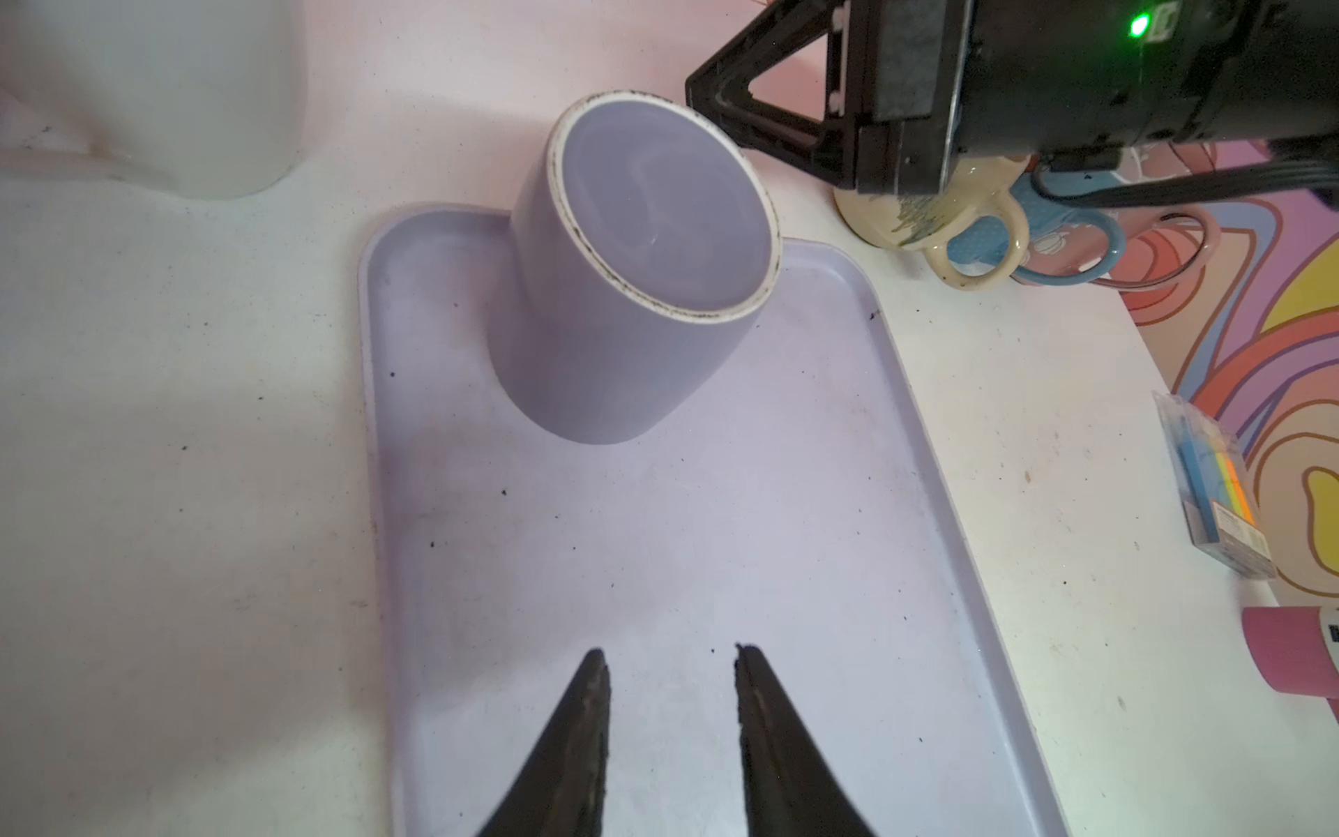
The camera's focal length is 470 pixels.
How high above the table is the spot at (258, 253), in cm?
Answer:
0.0cm
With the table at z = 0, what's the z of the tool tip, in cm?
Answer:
8.6cm
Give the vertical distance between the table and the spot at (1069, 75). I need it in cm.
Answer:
15.0cm
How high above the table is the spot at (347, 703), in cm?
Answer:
0.0cm
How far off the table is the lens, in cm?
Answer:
18.3cm
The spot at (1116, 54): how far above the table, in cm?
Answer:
15.8cm
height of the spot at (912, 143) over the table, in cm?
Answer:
12.4cm
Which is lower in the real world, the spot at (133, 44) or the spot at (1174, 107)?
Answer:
The spot at (133, 44)
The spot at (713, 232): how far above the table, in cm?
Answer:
8.5cm
